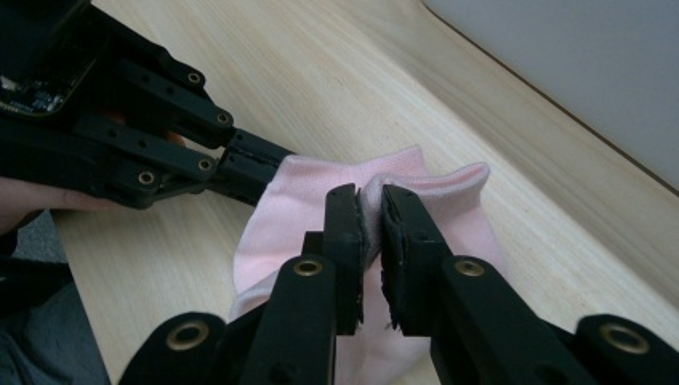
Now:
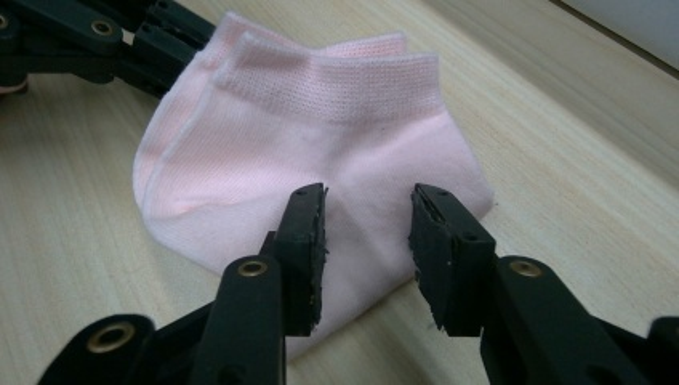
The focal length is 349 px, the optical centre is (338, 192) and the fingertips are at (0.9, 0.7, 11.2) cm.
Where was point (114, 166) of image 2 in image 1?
[202, 249]
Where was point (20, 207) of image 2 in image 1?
[134, 278]
